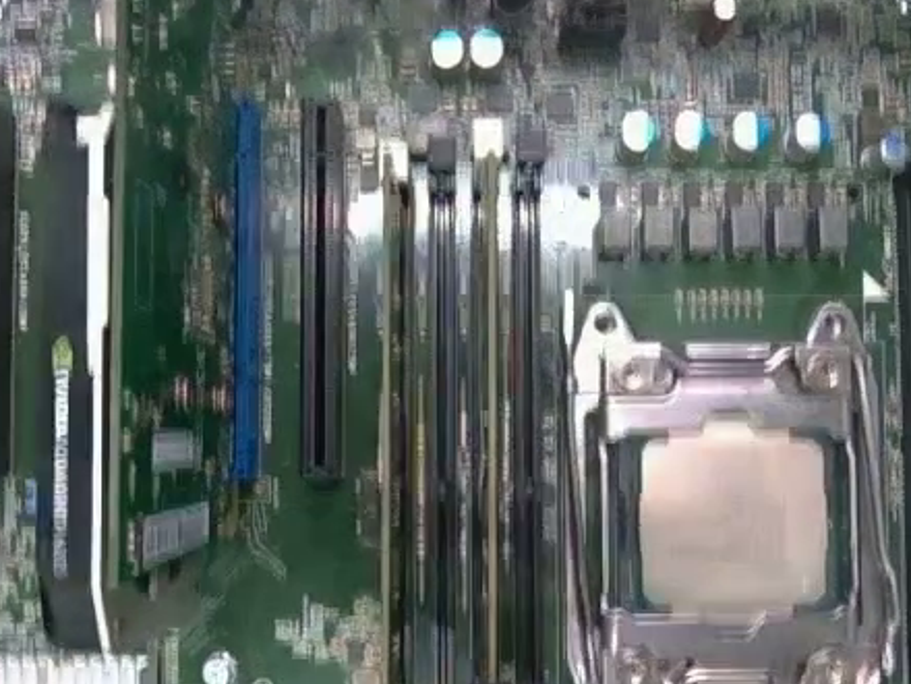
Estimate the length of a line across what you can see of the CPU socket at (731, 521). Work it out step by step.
True span ≈ 7.3 cm
Edges: (572, 521), (885, 521)
Span in the image = 885 - 572 = 313 px
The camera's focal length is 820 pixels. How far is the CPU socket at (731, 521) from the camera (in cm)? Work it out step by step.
Distance from the camera = focal length · true span / span in the image = 820 · 7.3 / 313 = 19.1 cm
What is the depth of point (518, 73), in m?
0.201
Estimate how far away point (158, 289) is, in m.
0.143
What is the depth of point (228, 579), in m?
0.197
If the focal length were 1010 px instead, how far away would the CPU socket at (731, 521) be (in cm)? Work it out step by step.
Distance from the camera = focal length · true span / span in the image = 1010 · 7.3 / 313 = 23.6 cm
